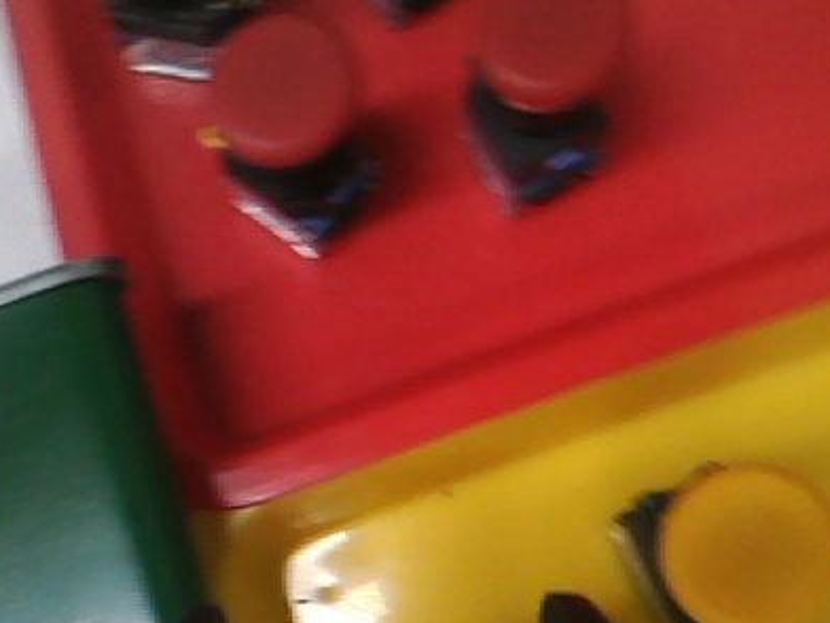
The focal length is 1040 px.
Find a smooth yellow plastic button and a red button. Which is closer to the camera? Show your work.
Smooth yellow plastic button: pixel (750, 539), depth ≈ 22.7 cm
Red button: pixel (551, 22), depth ≈ 24.9 cm
Comparison: 22.7 < 24.9
Answer: smooth yellow plastic button
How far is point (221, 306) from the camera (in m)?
0.32
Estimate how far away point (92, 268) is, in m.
0.25
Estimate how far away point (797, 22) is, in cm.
32.6
